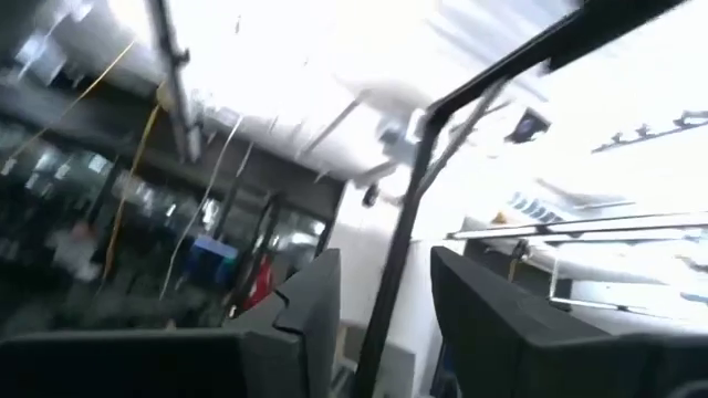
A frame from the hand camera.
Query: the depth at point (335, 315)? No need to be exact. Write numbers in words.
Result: nine centimetres
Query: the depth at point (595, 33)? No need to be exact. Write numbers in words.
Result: fifty-one centimetres
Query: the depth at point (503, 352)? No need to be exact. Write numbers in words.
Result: seven centimetres
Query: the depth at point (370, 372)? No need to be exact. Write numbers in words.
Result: seventy-four centimetres
